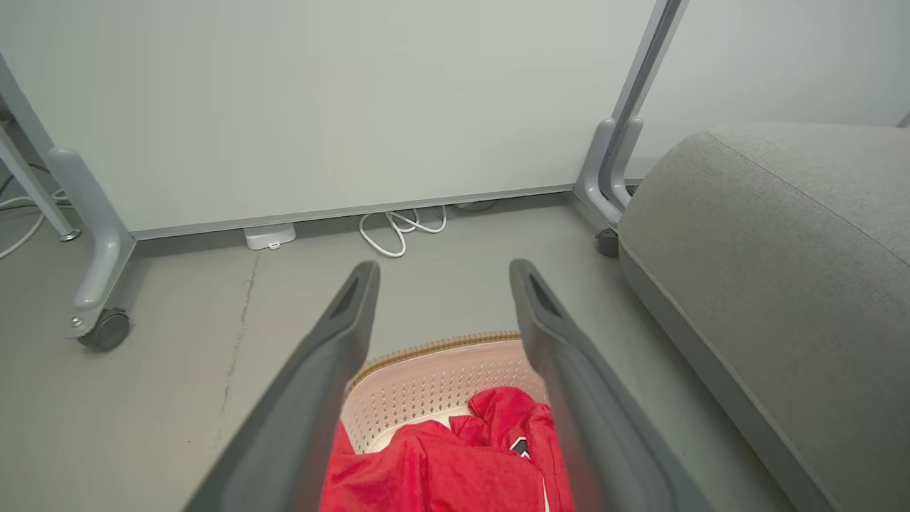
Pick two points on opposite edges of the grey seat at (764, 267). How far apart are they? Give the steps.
Physical size ≈ 45.1 cm
Opposite edges: (764, 124), (764, 463)
Size in pixels = 463 − 124 = 339 px
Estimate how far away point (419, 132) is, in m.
0.626
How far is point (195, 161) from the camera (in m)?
0.541
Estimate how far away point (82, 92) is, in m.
0.433
